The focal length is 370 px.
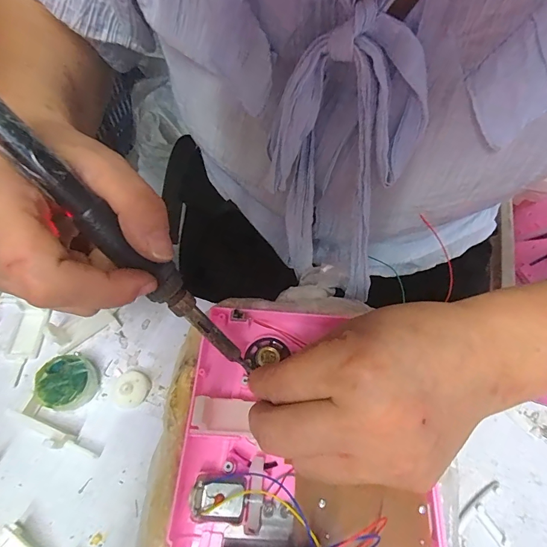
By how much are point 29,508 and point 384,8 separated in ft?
1.049

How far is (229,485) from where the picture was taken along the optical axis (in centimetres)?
18.3

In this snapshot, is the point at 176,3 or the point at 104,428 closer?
the point at 176,3

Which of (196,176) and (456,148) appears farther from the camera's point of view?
(196,176)

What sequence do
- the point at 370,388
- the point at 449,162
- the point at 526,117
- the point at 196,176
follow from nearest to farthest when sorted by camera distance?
the point at 370,388
the point at 526,117
the point at 449,162
the point at 196,176

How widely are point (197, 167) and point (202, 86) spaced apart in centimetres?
15.7

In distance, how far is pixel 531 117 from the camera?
18.5cm

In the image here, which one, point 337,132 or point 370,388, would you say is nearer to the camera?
point 370,388

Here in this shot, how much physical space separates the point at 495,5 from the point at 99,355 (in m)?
0.296

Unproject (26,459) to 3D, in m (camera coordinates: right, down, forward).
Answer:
(-0.147, 0.112, 0.228)

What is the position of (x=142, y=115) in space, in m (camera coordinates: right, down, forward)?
(-0.223, -0.271, 0.640)

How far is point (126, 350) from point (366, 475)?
18.2cm

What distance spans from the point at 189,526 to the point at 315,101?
0.745ft

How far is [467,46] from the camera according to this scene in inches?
6.63

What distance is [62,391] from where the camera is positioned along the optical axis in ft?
0.762

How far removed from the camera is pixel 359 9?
161 millimetres

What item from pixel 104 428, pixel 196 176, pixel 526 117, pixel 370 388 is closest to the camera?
pixel 370 388

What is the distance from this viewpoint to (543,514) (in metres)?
0.218

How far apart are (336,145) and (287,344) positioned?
0.126 metres

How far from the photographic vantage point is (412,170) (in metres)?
0.218

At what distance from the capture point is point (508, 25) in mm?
159

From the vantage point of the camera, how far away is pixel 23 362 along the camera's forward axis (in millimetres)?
256

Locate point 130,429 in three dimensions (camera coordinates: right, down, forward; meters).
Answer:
(-0.090, 0.099, 0.238)
